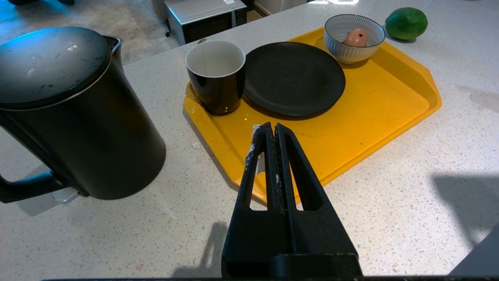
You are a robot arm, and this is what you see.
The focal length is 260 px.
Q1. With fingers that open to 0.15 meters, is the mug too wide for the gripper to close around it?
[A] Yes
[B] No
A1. [B]

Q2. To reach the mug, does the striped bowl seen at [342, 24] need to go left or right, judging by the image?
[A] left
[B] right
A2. [A]

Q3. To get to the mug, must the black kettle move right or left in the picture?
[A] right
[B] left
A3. [A]

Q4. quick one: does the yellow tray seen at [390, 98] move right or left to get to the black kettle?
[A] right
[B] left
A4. [B]

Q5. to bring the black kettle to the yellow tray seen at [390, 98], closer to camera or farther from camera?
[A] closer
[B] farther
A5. [B]

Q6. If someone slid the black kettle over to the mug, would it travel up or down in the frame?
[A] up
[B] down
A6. [A]

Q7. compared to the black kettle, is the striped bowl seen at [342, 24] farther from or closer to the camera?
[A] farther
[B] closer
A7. [A]

